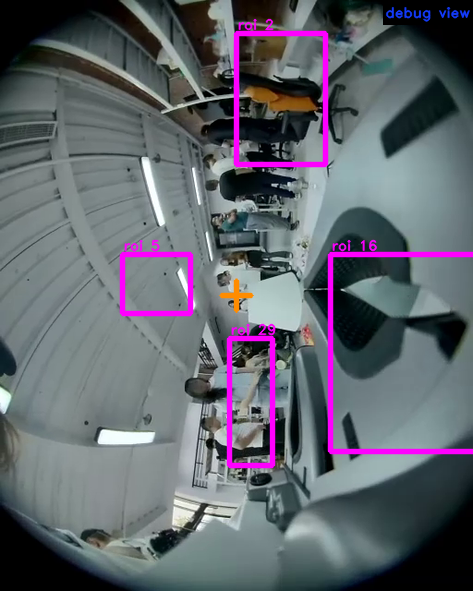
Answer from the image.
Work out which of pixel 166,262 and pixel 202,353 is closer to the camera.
pixel 166,262
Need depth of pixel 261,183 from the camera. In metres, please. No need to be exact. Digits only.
2.1
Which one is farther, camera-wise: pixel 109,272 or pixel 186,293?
pixel 186,293
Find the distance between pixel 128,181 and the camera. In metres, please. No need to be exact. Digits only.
1.7
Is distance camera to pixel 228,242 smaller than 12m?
Yes
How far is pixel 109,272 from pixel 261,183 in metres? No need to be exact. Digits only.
2.7
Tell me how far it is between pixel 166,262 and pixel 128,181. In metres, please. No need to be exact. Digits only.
2.0
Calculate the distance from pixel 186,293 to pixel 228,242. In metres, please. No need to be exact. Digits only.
4.0
